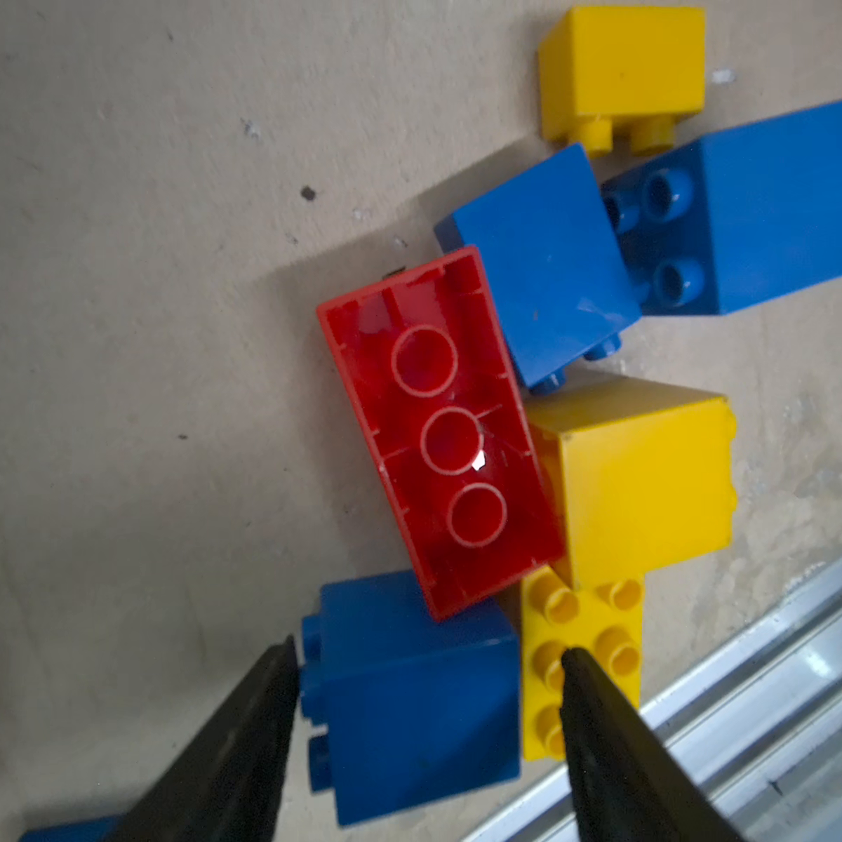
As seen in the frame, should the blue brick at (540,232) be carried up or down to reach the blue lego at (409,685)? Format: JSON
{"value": "down"}
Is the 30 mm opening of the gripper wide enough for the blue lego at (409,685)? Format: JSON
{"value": false}
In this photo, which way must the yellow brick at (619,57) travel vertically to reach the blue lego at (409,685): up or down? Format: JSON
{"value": "down"}
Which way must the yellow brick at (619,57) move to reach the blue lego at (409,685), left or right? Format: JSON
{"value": "left"}
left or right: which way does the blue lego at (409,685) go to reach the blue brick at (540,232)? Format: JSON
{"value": "right"}
